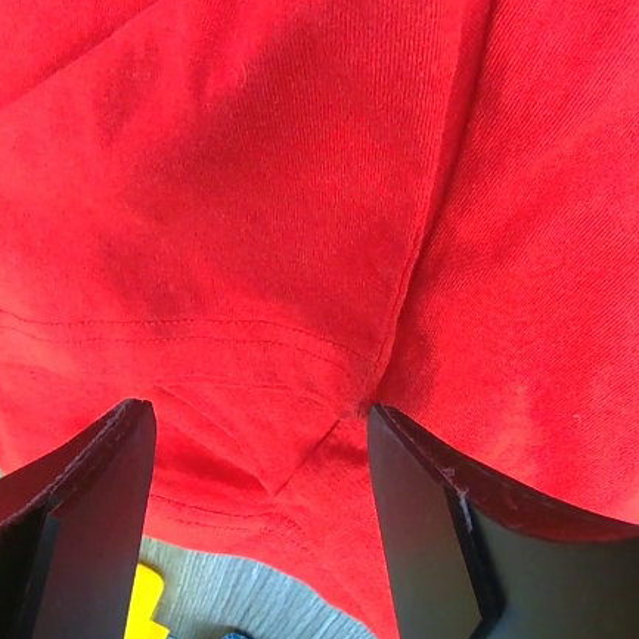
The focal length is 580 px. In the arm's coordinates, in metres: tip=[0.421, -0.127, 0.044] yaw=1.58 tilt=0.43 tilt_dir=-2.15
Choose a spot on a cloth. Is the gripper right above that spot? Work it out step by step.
Cloth: at (266, 211)
Spot straight below the gripper: (286, 363)
Offset right in the image ≈ -0.007 m
Offset up in the image ≈ 0.045 m
Image right, in the arm's axes = (cos(yaw), sin(yaw)) = (cos(1.58), sin(1.58)) = (-0.009, 1.000)
Image up, in the arm's axes = (-sin(yaw), cos(yaw)) = (-1.000, -0.009)
Move = offset right * image right + offset up * image up = -0.007 * (-0.009, 1.000) + 0.045 * (-1.000, -0.009) = (-0.045, -0.007) m
New position = tip + move = (0.421, -0.127) + (-0.045, -0.007) = (0.376, -0.134) m
Distance to move = sqrt((-0.045)^2 + (-0.007)^2) = 0.046 m
Lined up (within 0.02 m)? 0.046 >= 0.02, so no
